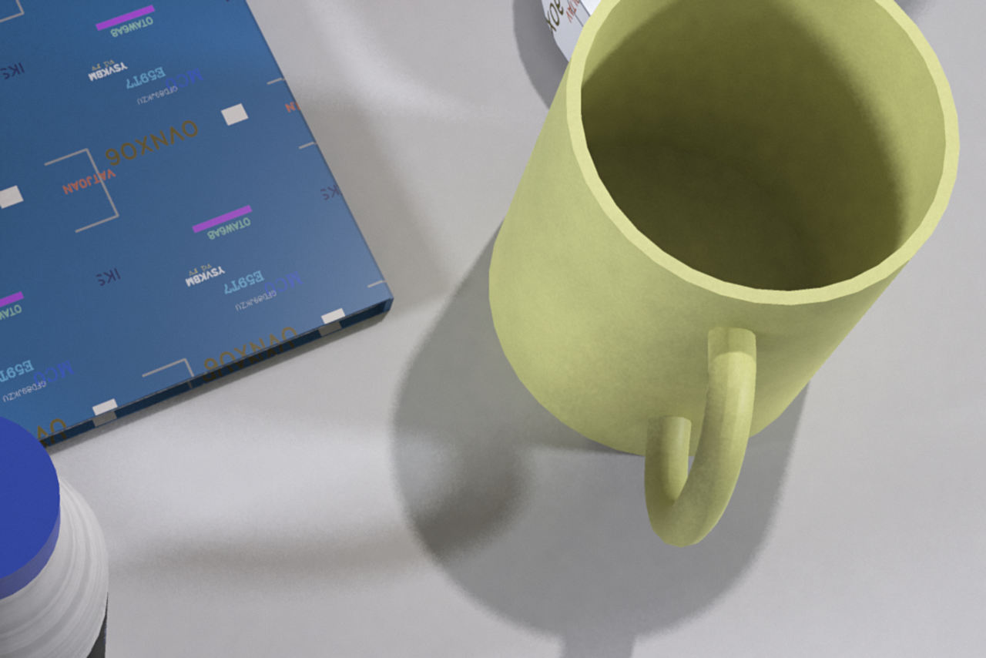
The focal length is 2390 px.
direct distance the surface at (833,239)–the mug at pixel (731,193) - 0.034 m
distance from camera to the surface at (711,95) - 0.579 m
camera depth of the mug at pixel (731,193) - 0.605 m
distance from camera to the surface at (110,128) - 0.578 m
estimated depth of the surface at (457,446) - 0.573 m
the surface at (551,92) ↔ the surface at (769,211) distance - 0.063 m
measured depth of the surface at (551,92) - 0.611 m
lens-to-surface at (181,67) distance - 0.587 m
